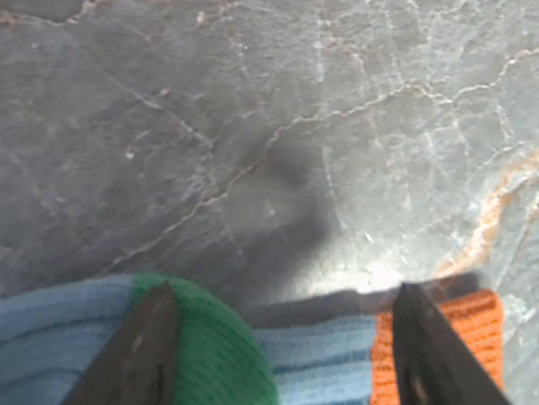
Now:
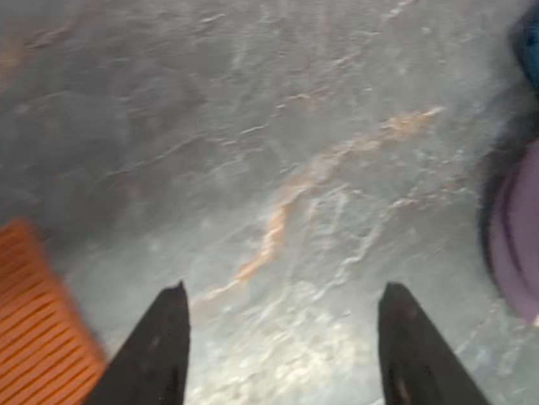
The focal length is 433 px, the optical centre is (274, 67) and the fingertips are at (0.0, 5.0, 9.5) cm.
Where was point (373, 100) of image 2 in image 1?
out of view
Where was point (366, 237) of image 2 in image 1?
out of view
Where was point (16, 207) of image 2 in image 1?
[184, 148]
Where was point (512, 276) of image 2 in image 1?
out of view
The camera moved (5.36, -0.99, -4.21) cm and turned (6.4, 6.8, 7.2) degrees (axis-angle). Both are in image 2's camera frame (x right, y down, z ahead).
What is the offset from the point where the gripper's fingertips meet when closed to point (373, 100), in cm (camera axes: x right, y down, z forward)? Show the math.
Match in image 1: out of view, so can't triangulate
Depth: about 19.7 cm
Right of the camera = (x - centre x) * depth / focal length = (373 - 274) * 19.7 / 433 = 4.5 cm
Down from the camera = (y - centre y) * depth / focal length = (100 - 67) * 19.7 / 433 = 1.5 cm
Offset = (right, down, depth) - fingertips = (4.5, 1.5, 19.7) - (0.0, 5.0, 9.5) = (4.5, -3.5, 10.2) cm
Between the fingers? no
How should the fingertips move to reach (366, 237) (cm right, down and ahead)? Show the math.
Match in image 1: out of view, so can't triangulate
Depth: about 18.7 cm
Right of the camera: about 3.9 cm
Down from the camera: about 6.9 cm
Offset = (right, down, depth) - fingertips = (3.9, 6.9, 18.7) - (0.0, 5.0, 9.5) = (3.9, 1.9, 9.2) cm
Between the fingers? no
